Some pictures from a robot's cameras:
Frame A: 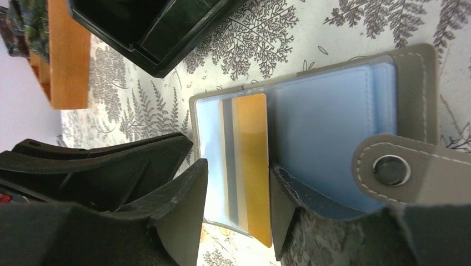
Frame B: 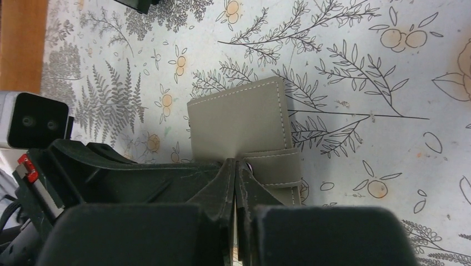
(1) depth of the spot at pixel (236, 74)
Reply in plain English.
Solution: Roughly 171 mm from the viewpoint.
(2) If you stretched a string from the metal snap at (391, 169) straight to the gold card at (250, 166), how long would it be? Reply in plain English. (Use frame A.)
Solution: Somewhere around 75 mm.
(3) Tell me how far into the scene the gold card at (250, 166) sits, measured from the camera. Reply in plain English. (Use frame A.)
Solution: Looks like 146 mm.
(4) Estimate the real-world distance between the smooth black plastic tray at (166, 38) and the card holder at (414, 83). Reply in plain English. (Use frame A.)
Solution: They're about 135 mm apart.
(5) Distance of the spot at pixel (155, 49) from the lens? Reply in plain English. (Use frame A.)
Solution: It's roughly 160 mm from the lens.
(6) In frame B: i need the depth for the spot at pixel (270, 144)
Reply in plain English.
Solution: 144 mm, roughly.
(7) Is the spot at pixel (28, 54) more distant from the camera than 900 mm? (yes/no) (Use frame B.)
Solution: no
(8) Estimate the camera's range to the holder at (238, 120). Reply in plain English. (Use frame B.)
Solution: I'd say 155 mm.
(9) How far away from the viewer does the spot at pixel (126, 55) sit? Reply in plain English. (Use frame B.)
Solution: Estimated at 246 mm.
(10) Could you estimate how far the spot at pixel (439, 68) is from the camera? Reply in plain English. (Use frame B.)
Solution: Roughly 109 mm.
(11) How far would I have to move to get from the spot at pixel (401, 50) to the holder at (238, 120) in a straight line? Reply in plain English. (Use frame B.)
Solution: Looks like 94 mm.
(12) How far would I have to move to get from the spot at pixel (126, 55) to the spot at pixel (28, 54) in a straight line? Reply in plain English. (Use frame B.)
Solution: Approximately 234 mm.
